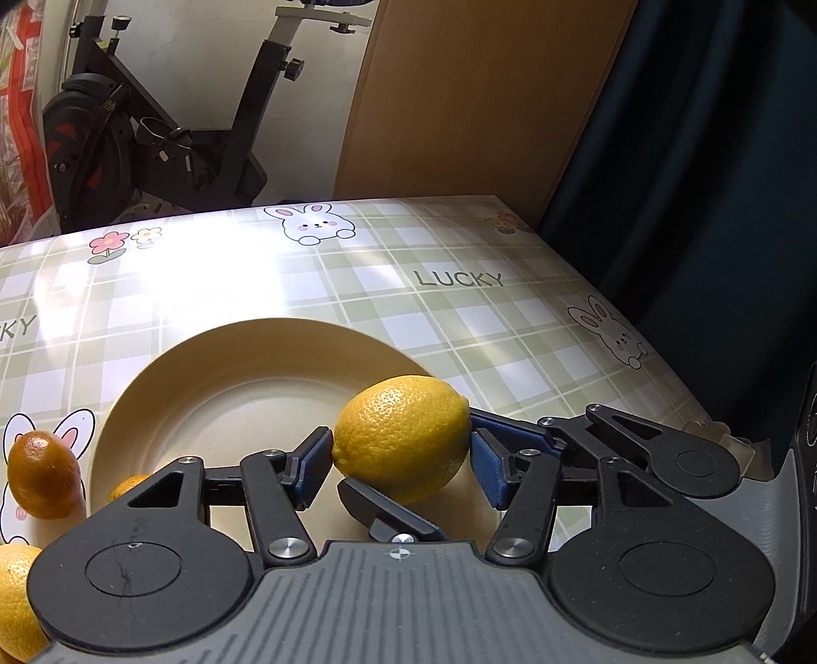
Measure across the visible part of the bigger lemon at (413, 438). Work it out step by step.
Real size ≈ 5.3 cm
Edges: (346, 405), (462, 462)
Size in pixels = √((462 - 346)² + (462 - 405)²) = 129 px
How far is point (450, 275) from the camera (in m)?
0.335
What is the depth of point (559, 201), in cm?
50.1
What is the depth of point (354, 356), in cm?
21.9
